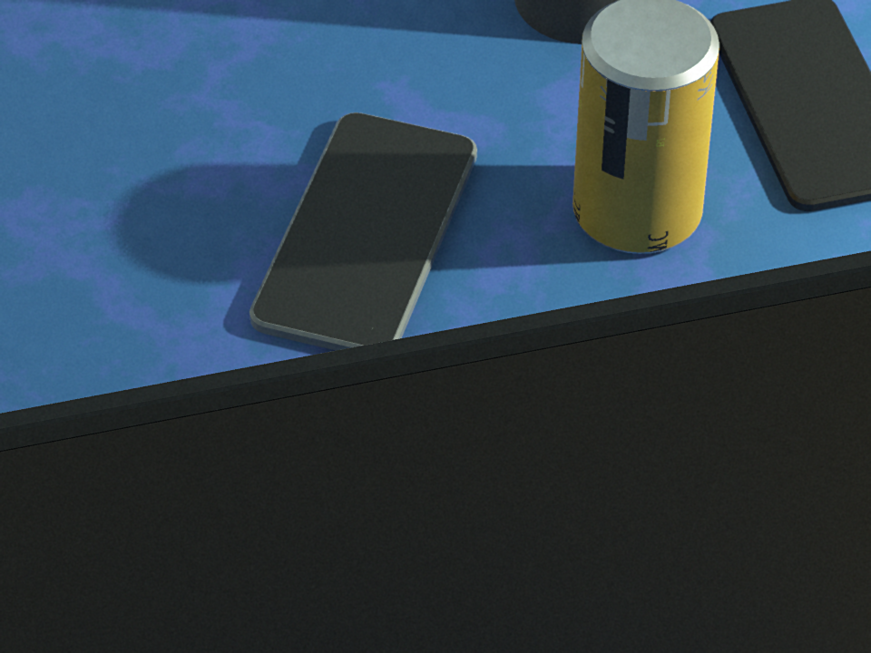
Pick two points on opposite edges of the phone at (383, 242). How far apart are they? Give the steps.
True size ~ 7.7 cm
Opposite edges: (297, 206), (432, 263)
Size in the image = sqrt((432 - 297)**2 + (263 - 206)**2) = 147 px
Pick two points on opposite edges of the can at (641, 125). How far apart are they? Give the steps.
True size ~ 6.5 cm
Opposite edges: (577, 122), (710, 130)
Size in the image = sqrt((710 - 577)**2 + (130 - 122)**2) = 133 px
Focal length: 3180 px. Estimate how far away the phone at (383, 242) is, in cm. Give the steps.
Depth = focal length * true size / size in the image = 3180 * 7.7 / 147 = 166.6 cm
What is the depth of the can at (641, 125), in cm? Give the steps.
Depth = focal length * true size / size in the image = 3180 * 6.5 / 133 = 155.4 cm
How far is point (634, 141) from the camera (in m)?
1.536
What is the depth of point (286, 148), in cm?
164.8
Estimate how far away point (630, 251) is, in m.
1.594
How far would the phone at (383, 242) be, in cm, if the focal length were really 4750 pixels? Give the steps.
Depth = focal length * true size / size in the image = 4750 * 7.7 / 147 = 248.8 cm
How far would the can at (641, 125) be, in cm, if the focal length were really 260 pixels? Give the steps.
Depth = focal length * true size / size in the image = 260 * 6.5 / 133 = 12.7 cm
